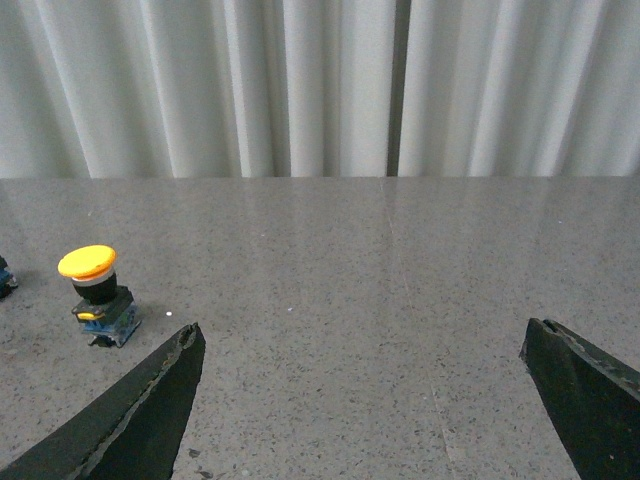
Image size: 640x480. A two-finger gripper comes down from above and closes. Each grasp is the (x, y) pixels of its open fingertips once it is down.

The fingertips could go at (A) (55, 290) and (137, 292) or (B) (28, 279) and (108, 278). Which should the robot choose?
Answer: A

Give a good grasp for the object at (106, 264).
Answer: [[66, 320], [126, 265]]

